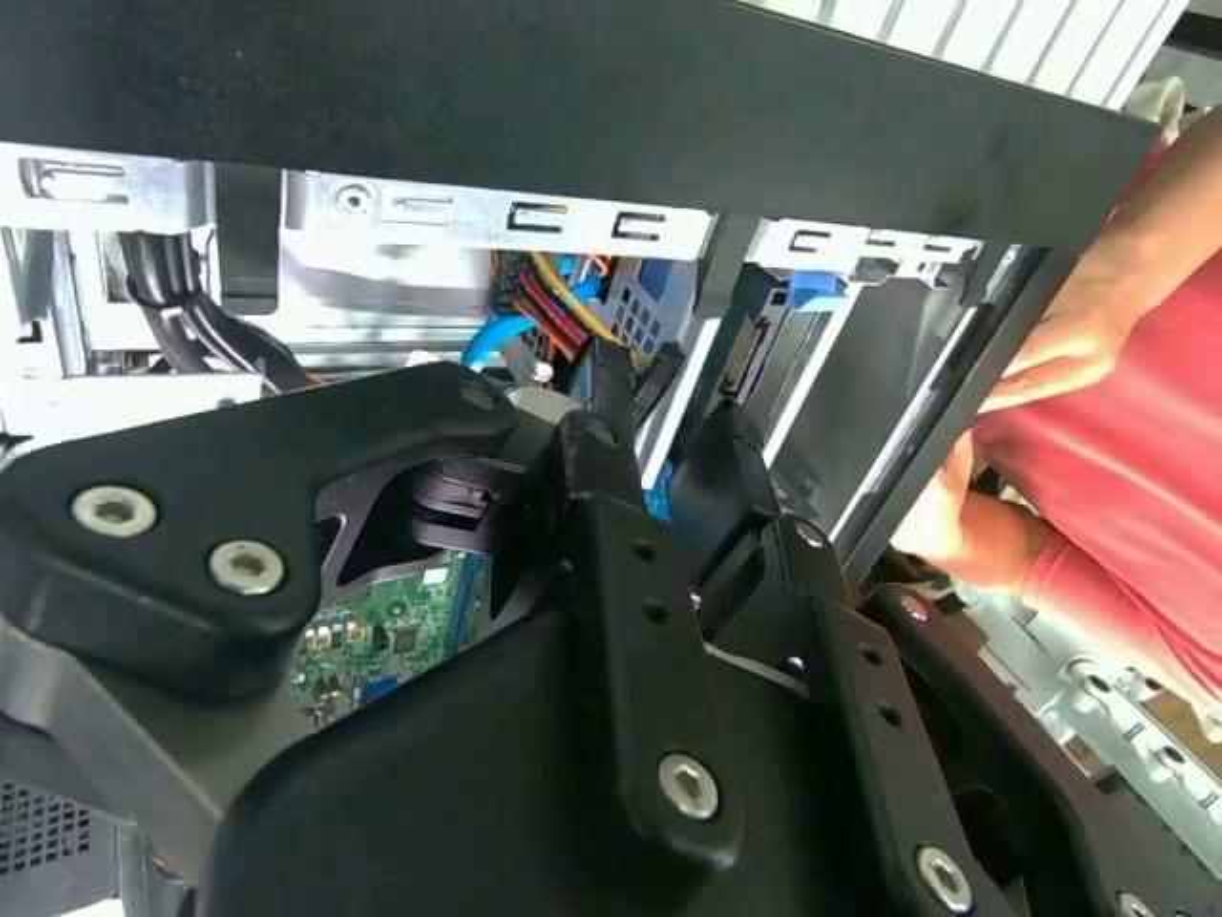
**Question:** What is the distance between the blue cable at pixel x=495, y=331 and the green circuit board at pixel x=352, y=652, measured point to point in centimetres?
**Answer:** ~29.7 cm.

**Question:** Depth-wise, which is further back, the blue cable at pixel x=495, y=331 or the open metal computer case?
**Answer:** The blue cable.

